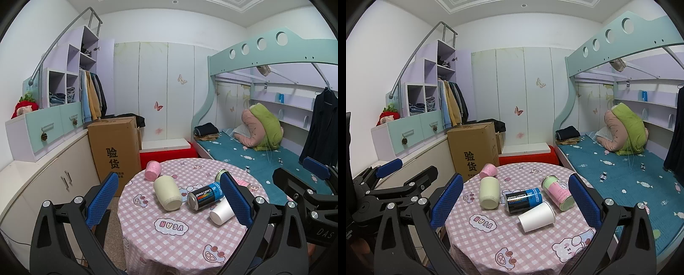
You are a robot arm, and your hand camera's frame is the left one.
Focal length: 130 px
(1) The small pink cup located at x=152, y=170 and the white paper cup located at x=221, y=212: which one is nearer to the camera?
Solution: white paper cup
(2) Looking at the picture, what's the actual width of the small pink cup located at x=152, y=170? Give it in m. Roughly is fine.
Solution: 0.07
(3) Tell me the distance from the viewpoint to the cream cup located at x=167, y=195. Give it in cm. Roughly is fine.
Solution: 35
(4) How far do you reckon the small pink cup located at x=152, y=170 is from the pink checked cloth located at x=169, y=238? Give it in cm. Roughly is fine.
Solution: 29
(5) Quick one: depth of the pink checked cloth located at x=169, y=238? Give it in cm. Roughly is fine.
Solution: 26
